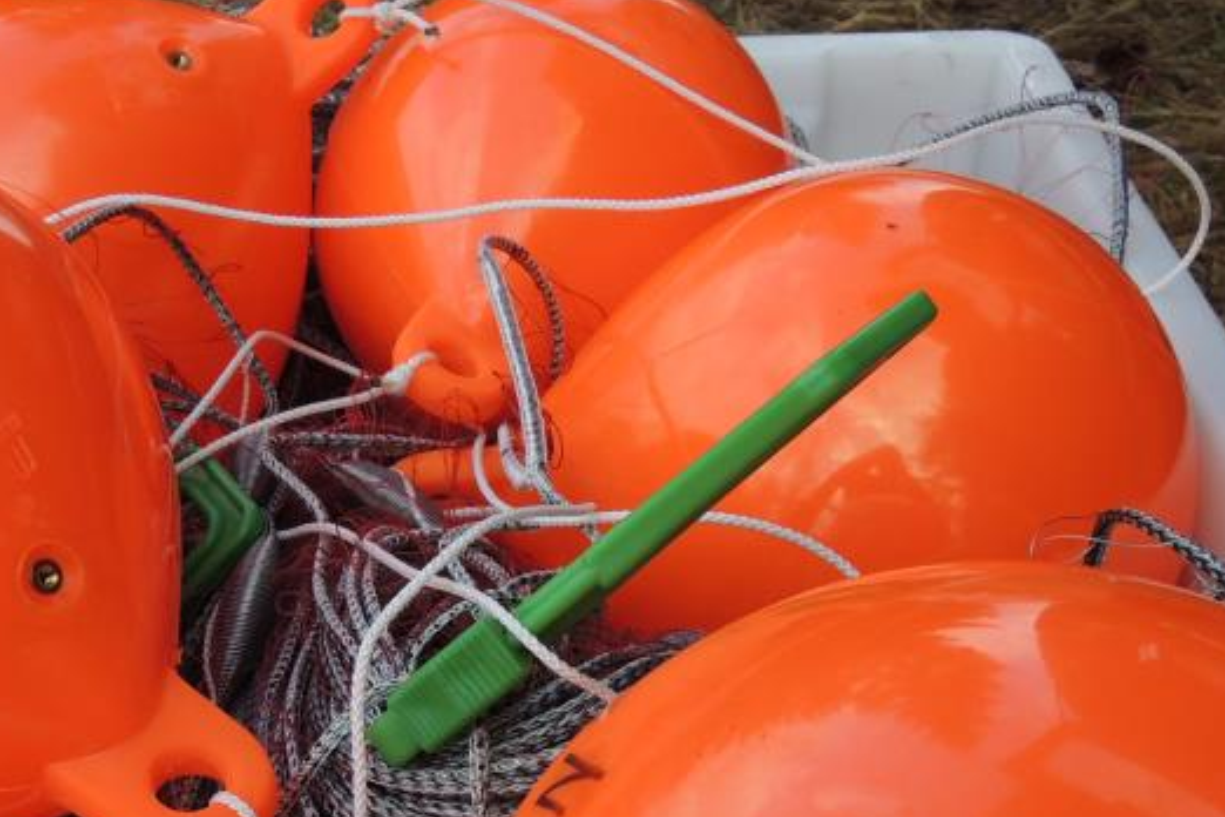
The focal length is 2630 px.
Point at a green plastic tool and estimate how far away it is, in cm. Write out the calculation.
Pixel: (620, 548)
Endpoints: (376, 750), (935, 301)
Span in the image = √((935 − 376)² + (750 − 301)²) = 717 px
Actual span ≈ 17.5 cm
Distance = focal length × actual span / span in the image = 2630 × 17.5 / 717 = 64.2 cm
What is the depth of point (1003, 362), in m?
0.733
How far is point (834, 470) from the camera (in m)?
0.734
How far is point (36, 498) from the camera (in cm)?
67.4
